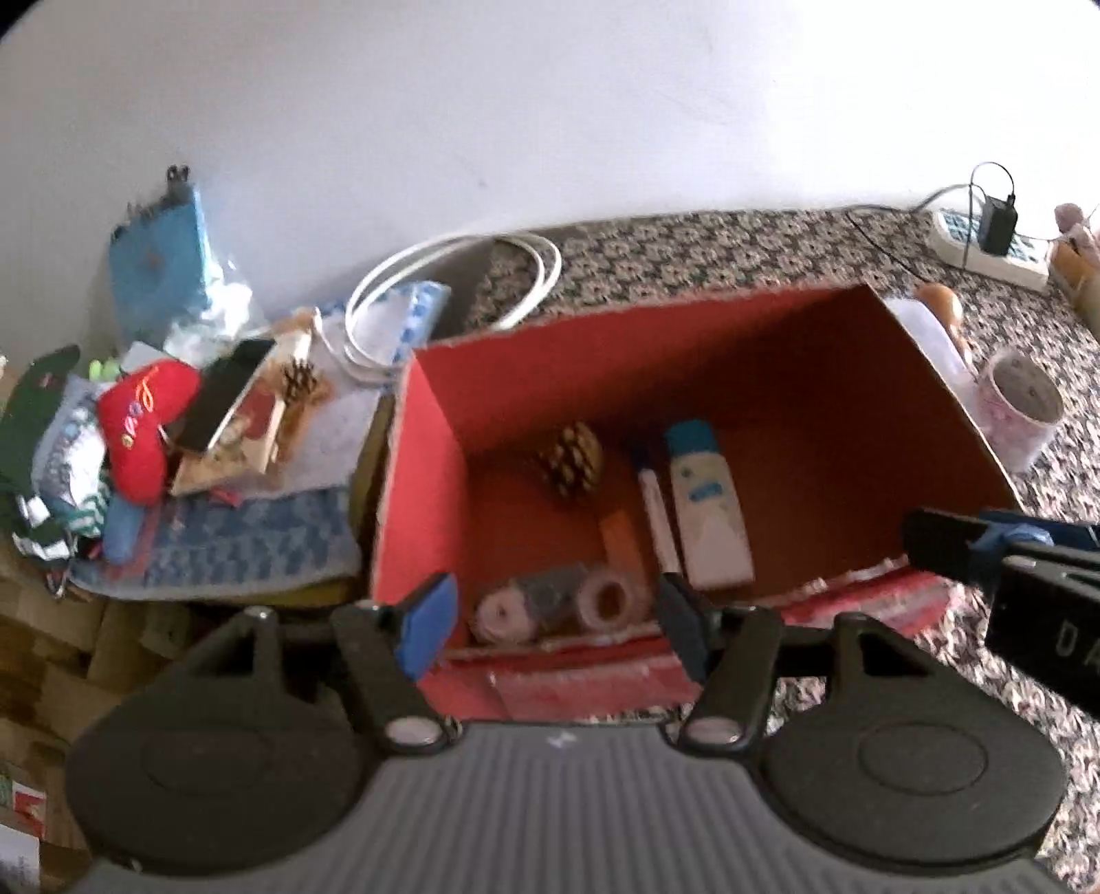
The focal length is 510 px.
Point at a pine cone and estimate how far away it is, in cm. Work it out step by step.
Position in the image: (570, 463)
Opposite edges: (558, 432), (588, 492)
Size in the image = √((588 - 558)² + (492 - 432)²) = 67 px
Physical size ≈ 4.3 cm
Depth = focal length × physical size / size in the image = 510 × 4.3 / 67 = 32.7 cm
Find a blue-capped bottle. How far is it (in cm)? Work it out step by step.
Position in the image: (708, 510)
Opposite edges: (675, 508), (737, 498)
Size in the image = √((737 - 675)² + (508 - 498)²) = 63 px
Physical size ≈ 4.0 cm
Depth = focal length × physical size / size in the image = 510 × 4.0 / 63 = 32.4 cm
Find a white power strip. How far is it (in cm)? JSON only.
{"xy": [945, 225], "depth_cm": 44.7}
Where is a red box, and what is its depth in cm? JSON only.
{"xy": [830, 414], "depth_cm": 33.7}
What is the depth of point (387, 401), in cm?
46.1
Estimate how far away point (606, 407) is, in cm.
33.5
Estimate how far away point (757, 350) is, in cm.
30.2
